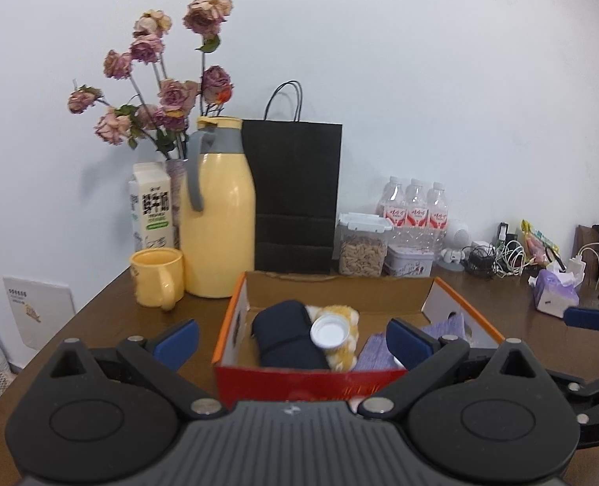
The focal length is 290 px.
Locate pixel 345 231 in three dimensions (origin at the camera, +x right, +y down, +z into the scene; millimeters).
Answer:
(97, -24, 620)

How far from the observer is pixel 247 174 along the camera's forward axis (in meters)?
0.501

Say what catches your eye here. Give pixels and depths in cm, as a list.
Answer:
- yellow mug (158, 276): 42.5 cm
- black paper bag (295, 193): 60.8 cm
- brown desk (110, 312): 40.8 cm
- open box (232, 320): 32.0 cm
- white cap (329, 332): 29.7 cm

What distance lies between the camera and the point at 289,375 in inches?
9.26

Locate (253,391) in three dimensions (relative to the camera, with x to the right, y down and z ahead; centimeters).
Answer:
(-4.1, 13.6, 24.2)

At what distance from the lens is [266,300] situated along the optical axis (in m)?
0.463

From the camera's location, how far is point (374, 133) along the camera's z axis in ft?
2.243

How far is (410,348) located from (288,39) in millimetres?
745

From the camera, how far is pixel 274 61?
0.622 meters

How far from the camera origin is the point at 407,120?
2.219 ft

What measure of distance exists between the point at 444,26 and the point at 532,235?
69.8 centimetres

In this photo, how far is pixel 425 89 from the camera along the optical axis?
653 millimetres

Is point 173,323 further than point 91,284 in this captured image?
No

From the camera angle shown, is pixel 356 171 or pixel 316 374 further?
pixel 356 171

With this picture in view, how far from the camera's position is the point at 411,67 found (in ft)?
2.083

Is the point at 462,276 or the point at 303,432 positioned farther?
the point at 462,276

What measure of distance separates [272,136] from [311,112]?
0.498 feet

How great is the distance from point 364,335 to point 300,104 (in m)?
0.524
